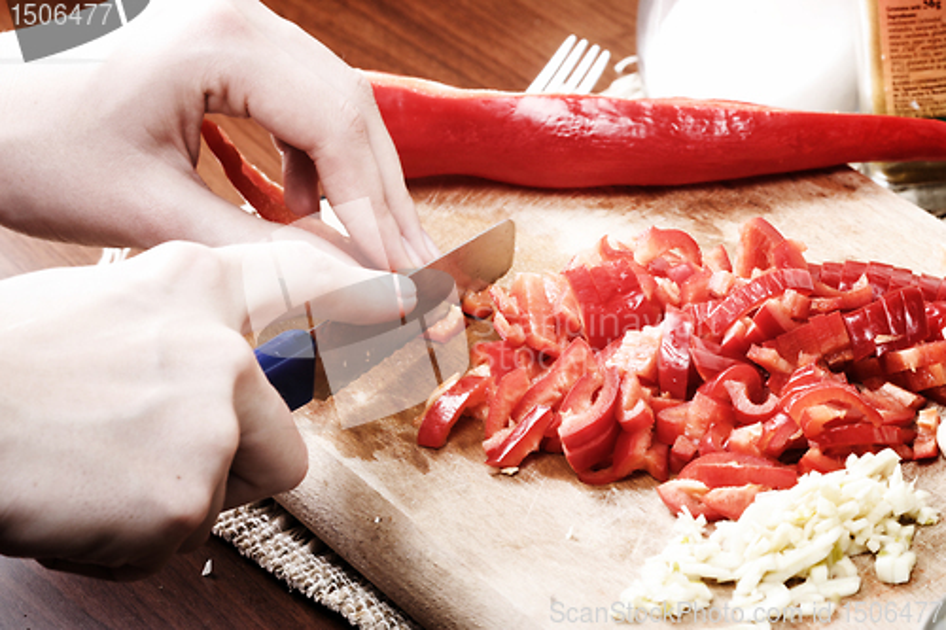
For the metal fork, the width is 2.8 centimeters.
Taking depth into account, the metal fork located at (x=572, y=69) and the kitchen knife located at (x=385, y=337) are 23.1 centimeters apart.
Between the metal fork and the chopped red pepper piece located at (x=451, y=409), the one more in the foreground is the chopped red pepper piece.
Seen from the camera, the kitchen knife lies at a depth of 45.4 centimeters.
